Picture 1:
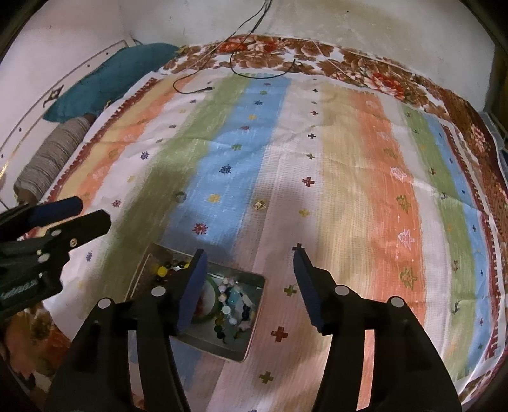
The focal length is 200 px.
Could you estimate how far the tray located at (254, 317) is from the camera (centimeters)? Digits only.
19.4

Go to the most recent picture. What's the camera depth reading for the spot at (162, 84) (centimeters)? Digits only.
57.8

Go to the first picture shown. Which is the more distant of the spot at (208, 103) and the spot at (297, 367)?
spot at (208, 103)

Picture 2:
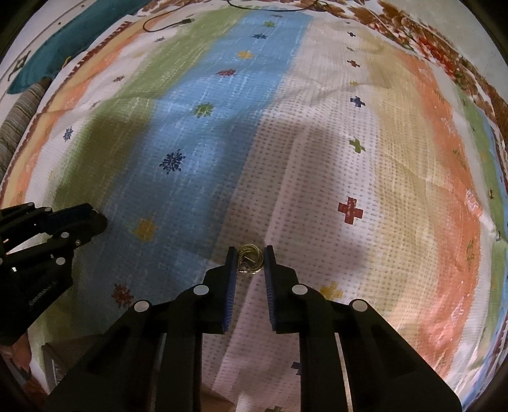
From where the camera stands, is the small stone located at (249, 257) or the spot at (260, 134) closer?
small stone located at (249, 257)

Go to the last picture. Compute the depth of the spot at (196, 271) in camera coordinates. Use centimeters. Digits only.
12.1

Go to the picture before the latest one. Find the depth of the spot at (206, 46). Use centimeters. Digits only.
69.0

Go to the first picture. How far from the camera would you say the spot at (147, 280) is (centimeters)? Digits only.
19.9

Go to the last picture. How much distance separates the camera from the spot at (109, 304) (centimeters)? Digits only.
11.1

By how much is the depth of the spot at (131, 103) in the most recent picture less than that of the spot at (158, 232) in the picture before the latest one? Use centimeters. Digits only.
10.9

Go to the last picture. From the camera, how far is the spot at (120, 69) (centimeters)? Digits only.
20.1

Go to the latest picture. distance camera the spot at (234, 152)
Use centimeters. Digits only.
14.4

